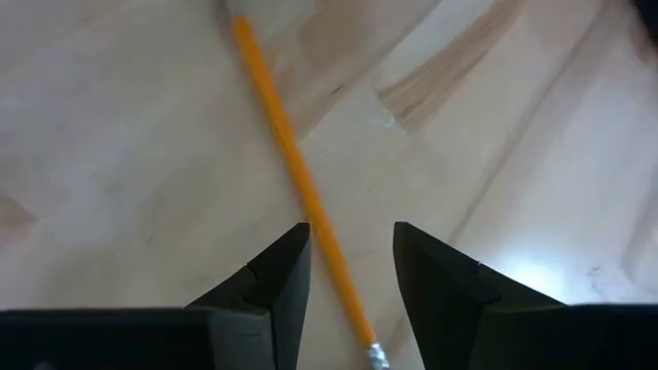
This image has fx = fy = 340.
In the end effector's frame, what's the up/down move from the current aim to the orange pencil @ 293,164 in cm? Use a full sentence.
In the tool frame, the up-or-down offset from the tool line to the orange pencil @ 293,164 is 1.0 cm up.
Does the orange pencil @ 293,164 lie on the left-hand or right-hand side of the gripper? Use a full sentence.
To line up with the orange pencil @ 293,164, the gripper must shift left.
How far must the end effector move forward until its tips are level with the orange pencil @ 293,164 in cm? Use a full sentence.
Only counting the approach direction, the orange pencil @ 293,164 is forward of the fingertip plane by 5.2 cm.
